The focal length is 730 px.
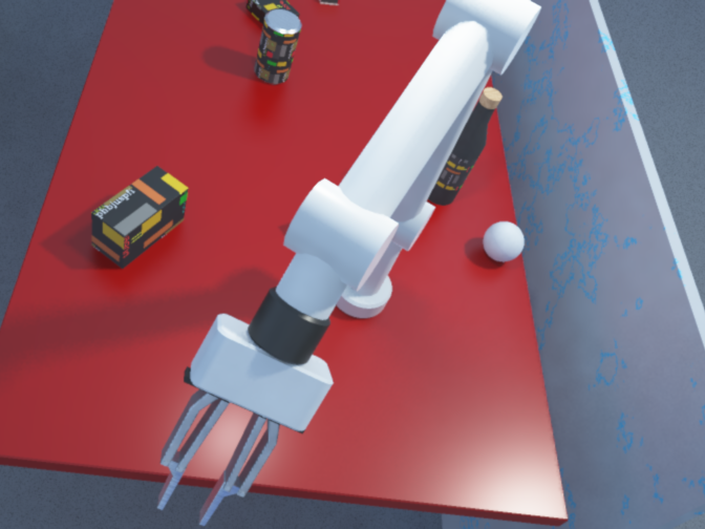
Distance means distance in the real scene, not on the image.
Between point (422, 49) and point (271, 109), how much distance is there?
1.367 ft

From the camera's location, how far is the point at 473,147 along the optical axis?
1.19 metres

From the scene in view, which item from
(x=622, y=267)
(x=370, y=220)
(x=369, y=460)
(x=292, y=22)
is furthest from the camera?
(x=292, y=22)

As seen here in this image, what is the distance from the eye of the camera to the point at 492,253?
1221 millimetres

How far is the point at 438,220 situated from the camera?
1271 millimetres

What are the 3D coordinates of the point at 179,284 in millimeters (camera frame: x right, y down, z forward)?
(-250, 30, 1052)

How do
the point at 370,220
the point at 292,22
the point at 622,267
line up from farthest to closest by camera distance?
1. the point at 292,22
2. the point at 622,267
3. the point at 370,220

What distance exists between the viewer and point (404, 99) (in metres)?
0.65

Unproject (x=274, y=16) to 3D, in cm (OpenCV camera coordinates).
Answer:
(-13.8, -43.7, 128.6)

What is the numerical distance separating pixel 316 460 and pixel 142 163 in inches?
21.75

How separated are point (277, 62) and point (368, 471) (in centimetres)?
74.8

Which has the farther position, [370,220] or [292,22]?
[292,22]

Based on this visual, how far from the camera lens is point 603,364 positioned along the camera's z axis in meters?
1.18

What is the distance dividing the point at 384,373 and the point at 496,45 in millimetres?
539

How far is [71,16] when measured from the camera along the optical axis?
2.38 m

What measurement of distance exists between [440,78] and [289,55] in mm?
732

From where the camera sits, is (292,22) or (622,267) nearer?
(622,267)

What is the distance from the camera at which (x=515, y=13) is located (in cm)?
65.4

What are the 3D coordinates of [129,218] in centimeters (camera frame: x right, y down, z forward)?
(-30.8, -6.3, 100.2)

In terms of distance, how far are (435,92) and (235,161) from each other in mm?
644

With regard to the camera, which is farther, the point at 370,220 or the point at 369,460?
the point at 369,460

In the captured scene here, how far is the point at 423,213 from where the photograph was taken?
0.95m

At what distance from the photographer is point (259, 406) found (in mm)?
639
